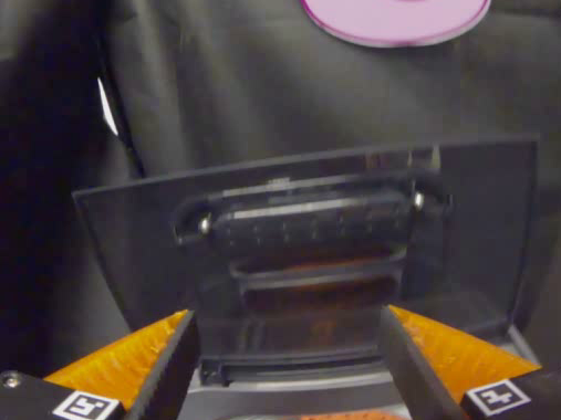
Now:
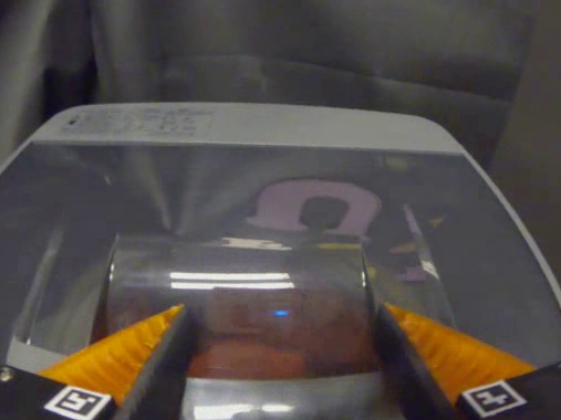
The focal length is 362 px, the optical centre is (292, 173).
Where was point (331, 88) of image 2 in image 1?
hidden
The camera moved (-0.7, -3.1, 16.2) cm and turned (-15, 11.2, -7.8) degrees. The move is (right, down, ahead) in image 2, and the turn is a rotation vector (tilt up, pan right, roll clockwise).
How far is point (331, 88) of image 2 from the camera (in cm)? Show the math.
Match in image 1: hidden, so can't triangulate
Estimated depth: about 35.2 cm
